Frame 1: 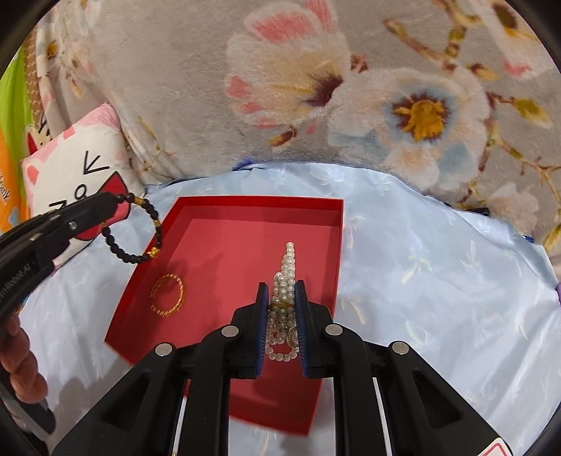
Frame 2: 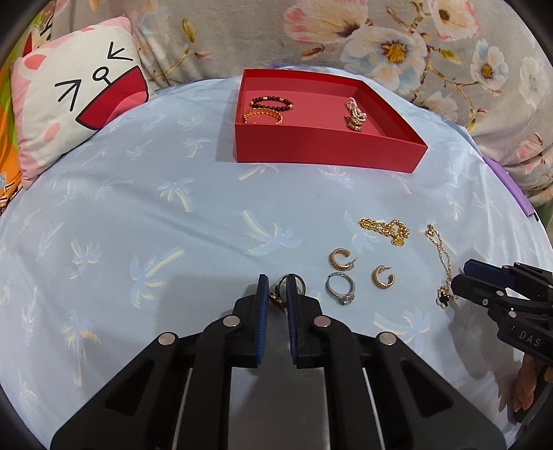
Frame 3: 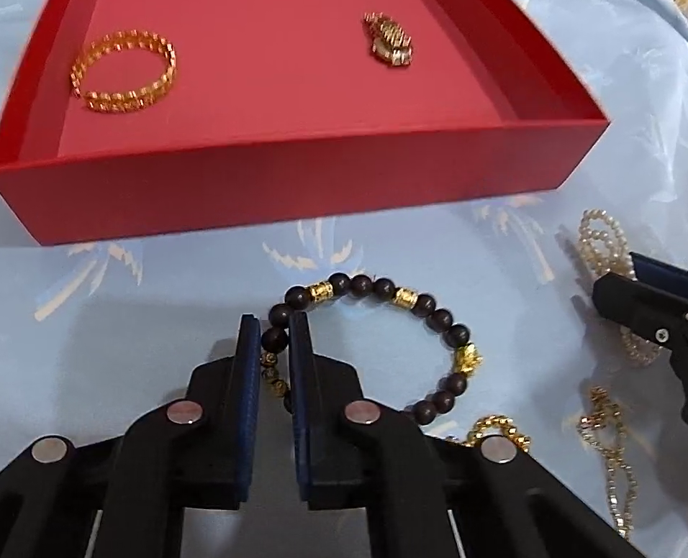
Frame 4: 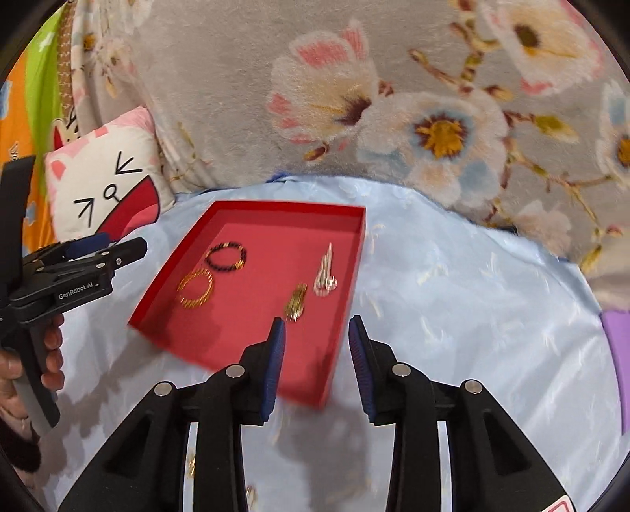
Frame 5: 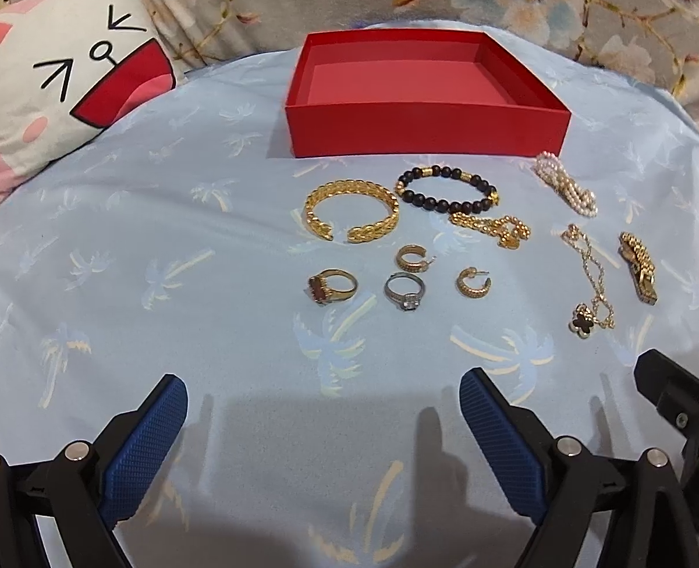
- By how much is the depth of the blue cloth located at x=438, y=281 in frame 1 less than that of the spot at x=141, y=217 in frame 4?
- 25.0 cm
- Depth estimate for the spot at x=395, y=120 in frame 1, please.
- about 20.5 cm
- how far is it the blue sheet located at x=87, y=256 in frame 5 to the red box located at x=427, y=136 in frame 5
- about 27.7 cm
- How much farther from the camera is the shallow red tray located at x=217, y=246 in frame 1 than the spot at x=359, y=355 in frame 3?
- 15.1 cm
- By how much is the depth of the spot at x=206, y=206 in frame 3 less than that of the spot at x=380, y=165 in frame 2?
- 9.4 cm
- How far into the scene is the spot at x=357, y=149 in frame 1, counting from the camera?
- about 27.2 cm
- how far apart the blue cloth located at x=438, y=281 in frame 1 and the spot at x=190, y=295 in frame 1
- about 30.2 cm
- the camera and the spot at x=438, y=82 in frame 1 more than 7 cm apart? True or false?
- true
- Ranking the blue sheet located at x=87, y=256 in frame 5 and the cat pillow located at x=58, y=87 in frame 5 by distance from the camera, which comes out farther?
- the cat pillow
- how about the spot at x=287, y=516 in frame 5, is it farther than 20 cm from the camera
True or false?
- false
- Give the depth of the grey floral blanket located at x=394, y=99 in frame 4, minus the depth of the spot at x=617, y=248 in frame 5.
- 4.8 cm
